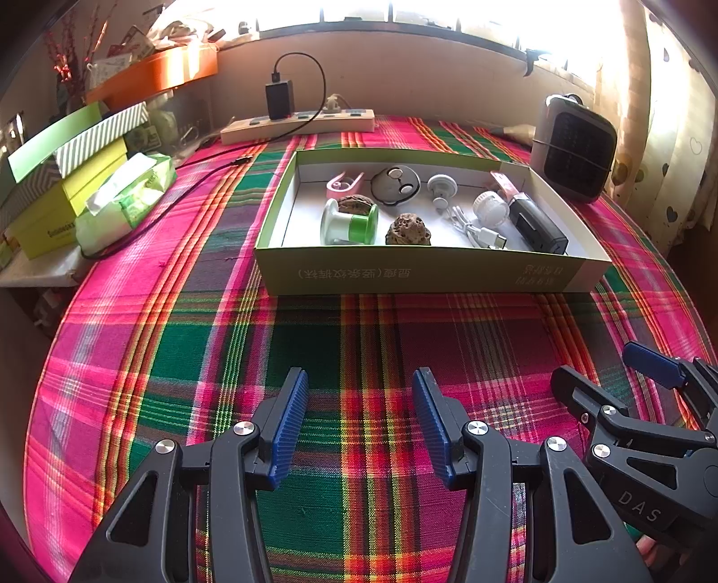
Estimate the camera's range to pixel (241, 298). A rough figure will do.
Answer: 159 mm.
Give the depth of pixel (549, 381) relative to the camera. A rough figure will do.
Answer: 124 mm.
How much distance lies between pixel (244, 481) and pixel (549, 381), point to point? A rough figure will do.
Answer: 152 mm.
